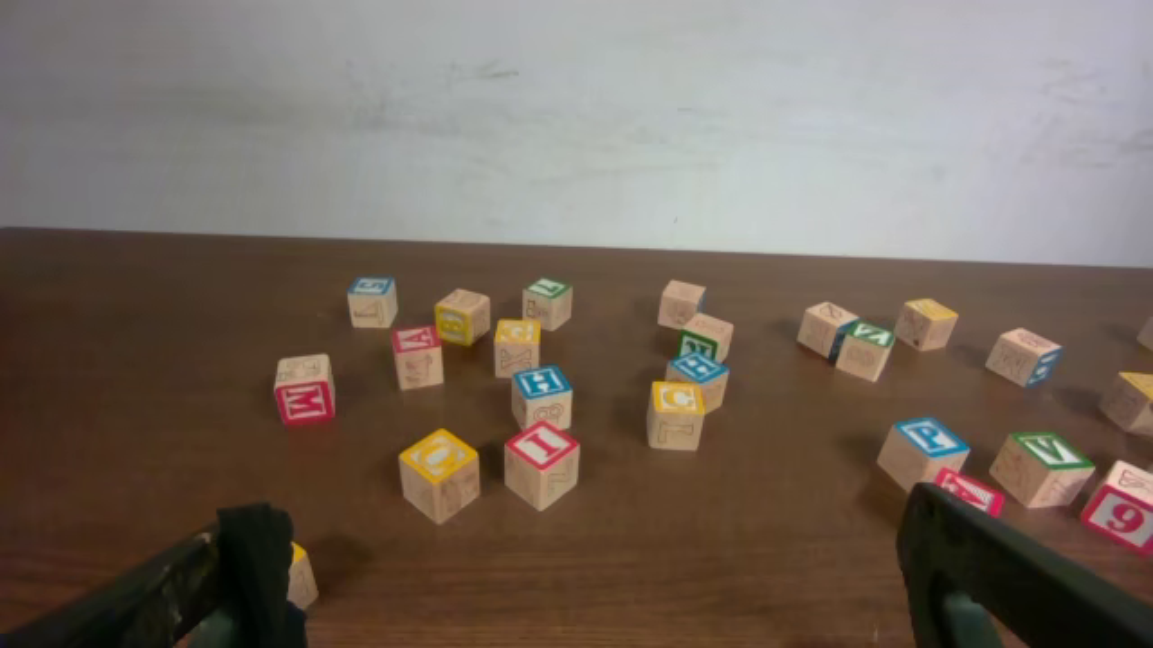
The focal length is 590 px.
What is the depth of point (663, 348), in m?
0.467
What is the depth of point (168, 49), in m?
0.525
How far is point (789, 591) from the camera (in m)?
0.282
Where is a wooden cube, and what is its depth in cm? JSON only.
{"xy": [438, 461], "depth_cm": 30.2}
